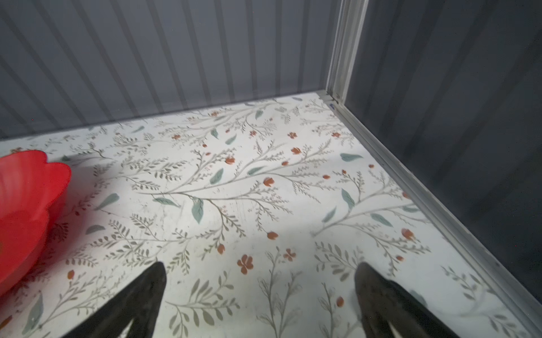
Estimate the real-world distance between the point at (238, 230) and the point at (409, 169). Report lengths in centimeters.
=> 29.7
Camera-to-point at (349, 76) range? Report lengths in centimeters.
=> 43.6
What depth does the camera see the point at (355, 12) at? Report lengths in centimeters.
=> 36.8
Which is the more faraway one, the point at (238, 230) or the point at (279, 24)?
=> point at (279, 24)
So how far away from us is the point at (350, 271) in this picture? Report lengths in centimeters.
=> 18.2
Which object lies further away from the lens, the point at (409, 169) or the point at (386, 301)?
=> point at (409, 169)
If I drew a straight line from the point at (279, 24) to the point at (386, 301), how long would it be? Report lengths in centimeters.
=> 43.7
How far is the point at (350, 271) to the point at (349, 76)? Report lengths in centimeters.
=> 40.1
